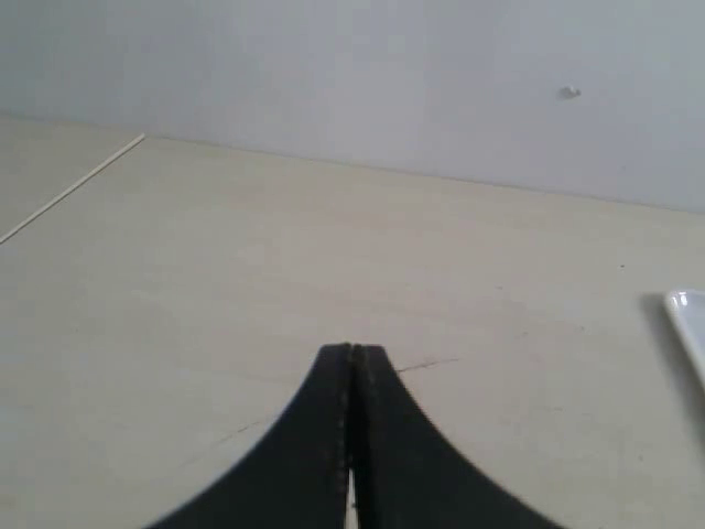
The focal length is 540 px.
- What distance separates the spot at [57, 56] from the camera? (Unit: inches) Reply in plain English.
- In camera coordinates, the spot at [57, 56] has a depth of 26.9 in.
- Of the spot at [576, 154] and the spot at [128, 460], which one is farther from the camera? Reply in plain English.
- Checking the spot at [128, 460] against the spot at [576, 154], the farther from the camera turns out to be the spot at [576, 154].
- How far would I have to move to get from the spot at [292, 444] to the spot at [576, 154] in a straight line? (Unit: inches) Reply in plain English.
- Between the spot at [292, 444] and the spot at [576, 154], the distance is 25.7 in.
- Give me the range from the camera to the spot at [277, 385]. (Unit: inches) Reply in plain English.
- Along the camera's viewing axis, the spot at [277, 385] is 14.5 in out.
